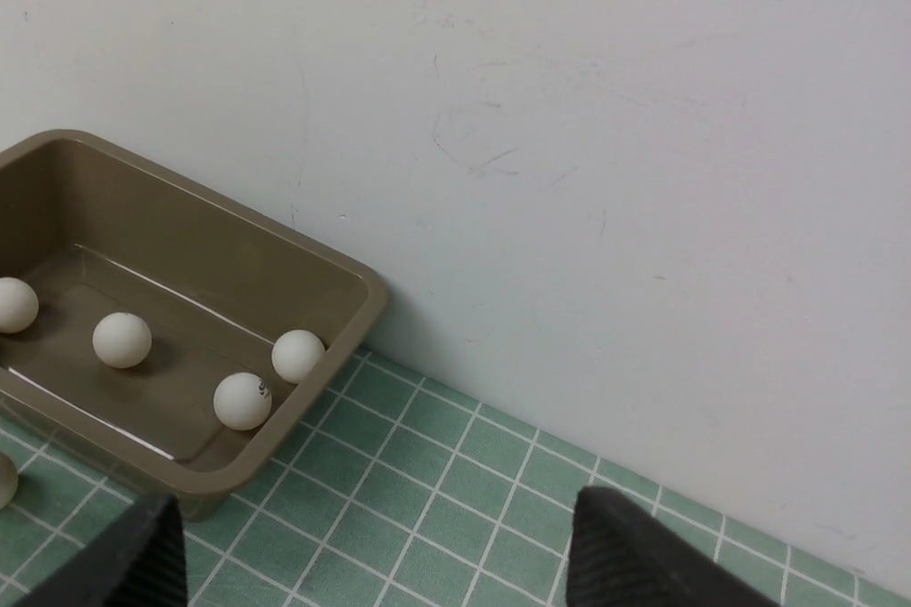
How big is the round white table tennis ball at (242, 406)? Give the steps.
Actual span ~ 3.9 cm
Opposite edges: (242, 372), (242, 430)
Apparent span = 430 - 372 = 58 px
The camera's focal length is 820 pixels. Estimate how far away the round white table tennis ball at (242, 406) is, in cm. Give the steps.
Distance from the camera = focal length * actual span / apparent span = 820 * 3.9 / 58 = 55.1 cm
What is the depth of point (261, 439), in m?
0.466
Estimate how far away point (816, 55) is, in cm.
39.7
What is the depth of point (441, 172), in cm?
52.8
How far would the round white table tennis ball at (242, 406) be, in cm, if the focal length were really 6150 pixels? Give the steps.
Distance from the camera = focal length * actual span / apparent span = 6150 * 3.9 / 58 = 413.5 cm
